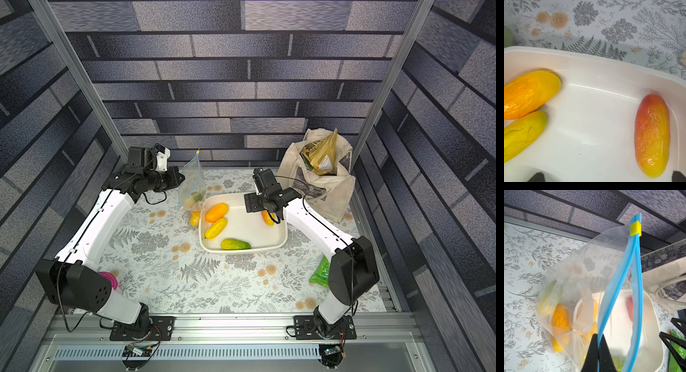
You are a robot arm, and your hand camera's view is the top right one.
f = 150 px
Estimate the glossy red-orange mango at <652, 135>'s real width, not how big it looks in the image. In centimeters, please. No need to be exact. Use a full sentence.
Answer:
From the image, the width of the glossy red-orange mango at <652, 135> is estimated at 5 cm.
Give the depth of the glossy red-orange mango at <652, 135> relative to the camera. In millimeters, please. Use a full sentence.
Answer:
Along the camera's viewing axis, the glossy red-orange mango at <652, 135> is 227 mm out.
